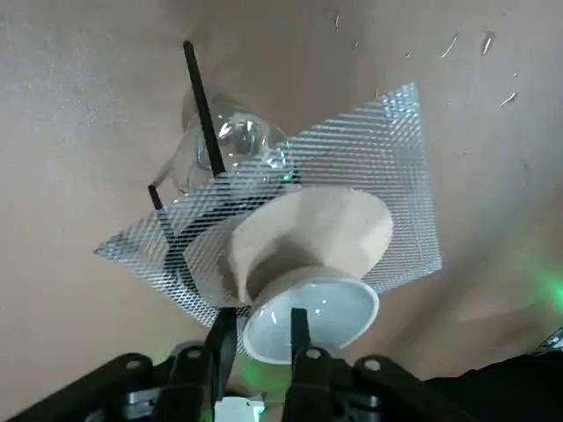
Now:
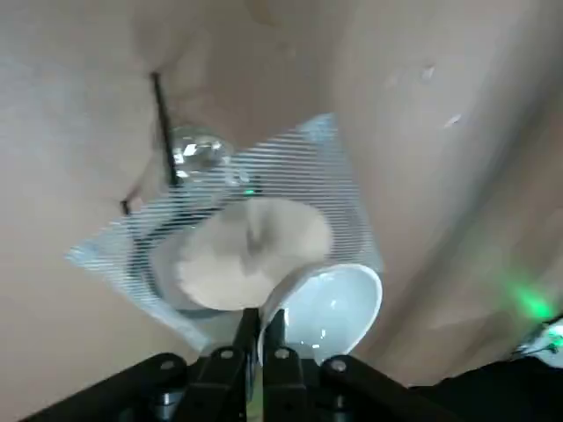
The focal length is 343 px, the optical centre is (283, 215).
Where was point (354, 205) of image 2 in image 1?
[421, 195]
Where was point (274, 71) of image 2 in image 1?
[319, 41]
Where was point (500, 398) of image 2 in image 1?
[526, 393]
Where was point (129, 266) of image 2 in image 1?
[165, 261]
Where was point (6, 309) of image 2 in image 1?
[32, 294]
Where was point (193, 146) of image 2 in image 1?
[227, 125]
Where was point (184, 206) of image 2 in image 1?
[229, 194]
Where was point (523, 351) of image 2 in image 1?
[552, 345]
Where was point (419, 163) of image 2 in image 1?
[467, 147]
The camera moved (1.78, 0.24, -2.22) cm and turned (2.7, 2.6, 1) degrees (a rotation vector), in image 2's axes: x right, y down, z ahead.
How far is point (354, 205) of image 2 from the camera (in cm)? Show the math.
In image 1: (421, 195)
Lens distortion: small
Corrected for the turn = (421, 195) rotated by (-2.7, -2.6, -1) degrees = (403, 209)
Disparity in x = 403 - 354 = 49 px
Pixels from centre = 403 - 283 = 120 px
Depth = (focal length × move right - pixels from centre × move ahead) / disparity = (343 × 1.78 - 120 × (-2.22)) / 49 = (610.54 - (-266.4)) / 49 = 876.94 / 49 = 17.9 cm
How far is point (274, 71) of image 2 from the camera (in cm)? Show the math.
In image 1: (319, 41)
Lens distortion: small
Corrected for the turn = (319, 41) rotated by (-2.7, -2.6, -1) degrees = (300, 61)
Disparity in x = 300 - 274 = 26 px
Pixels from centre = 300 - 283 = 17 px
Depth = (focal length × move right - pixels from centre × move ahead) / disparity = (343 × 1.78 - 17 × (-2.22)) / 26 = (610.54 - (-37.74)) / 26 = 648.28 / 26 = 24.9 cm
